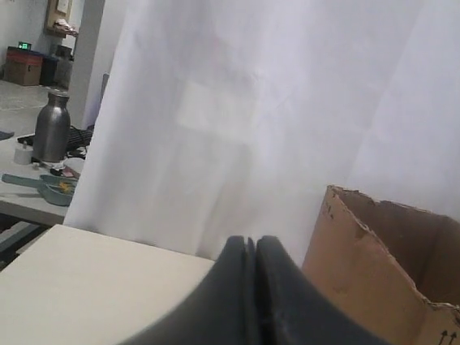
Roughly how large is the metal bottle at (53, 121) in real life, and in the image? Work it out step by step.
Real size ≈ 16.5 cm
Opposite edges: (47, 161), (58, 92)
Apparent size = √((58 - 47)² + (161 - 92)²) = 70 px
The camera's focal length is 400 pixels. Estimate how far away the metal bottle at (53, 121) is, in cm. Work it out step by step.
Depth = focal length × real size / apparent size = 400 × 16.5 / 70 = 94.3 cm
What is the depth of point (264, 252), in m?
0.104
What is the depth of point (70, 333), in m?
0.429
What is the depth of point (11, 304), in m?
0.445
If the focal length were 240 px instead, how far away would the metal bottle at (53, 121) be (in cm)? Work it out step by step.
Depth = focal length × real size / apparent size = 240 × 16.5 / 70 = 56.6 cm
